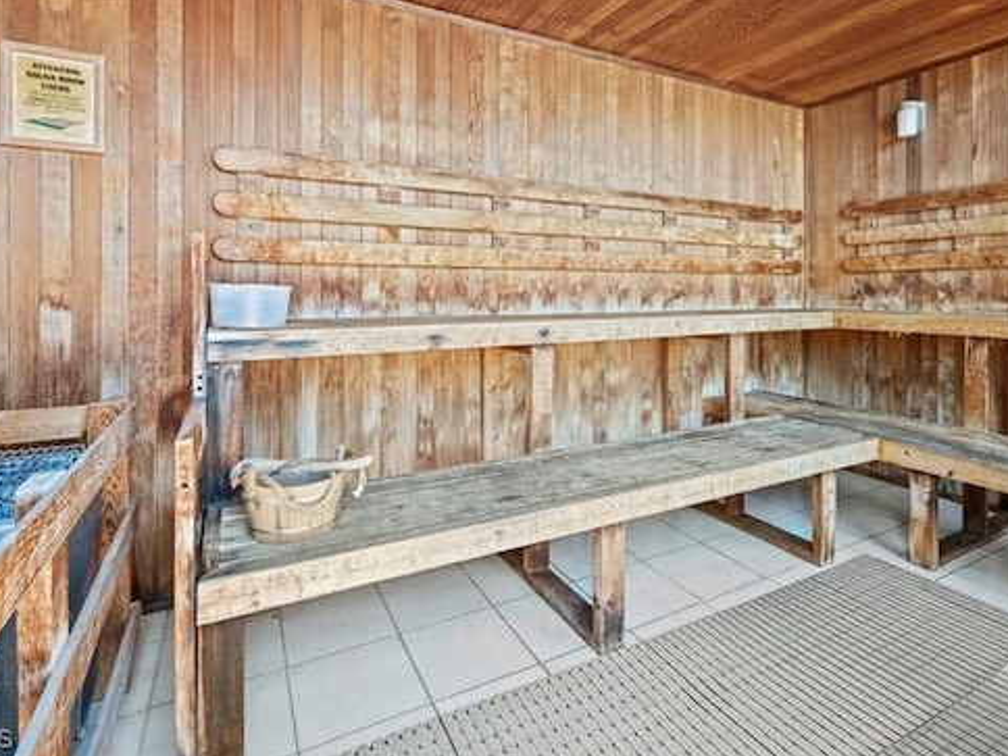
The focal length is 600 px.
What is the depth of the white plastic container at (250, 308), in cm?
180.1
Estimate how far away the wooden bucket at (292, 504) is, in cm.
151.6
